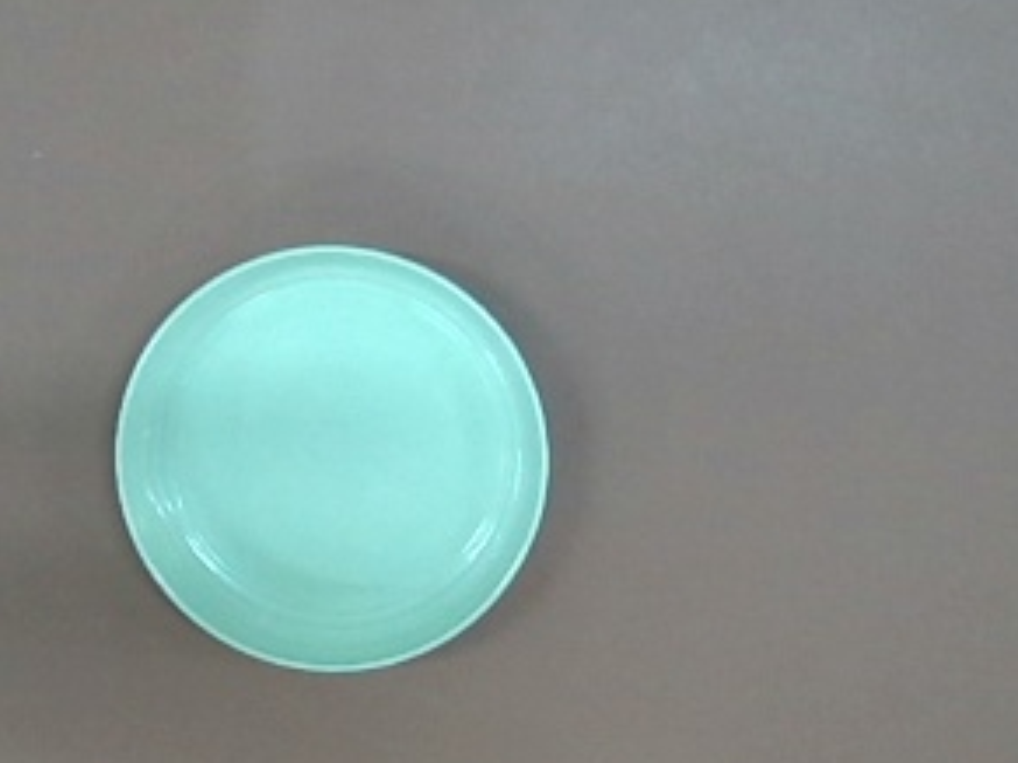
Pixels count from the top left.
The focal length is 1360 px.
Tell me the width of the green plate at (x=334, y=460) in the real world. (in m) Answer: 0.199 metres
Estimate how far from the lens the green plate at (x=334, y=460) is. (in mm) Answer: 642 millimetres
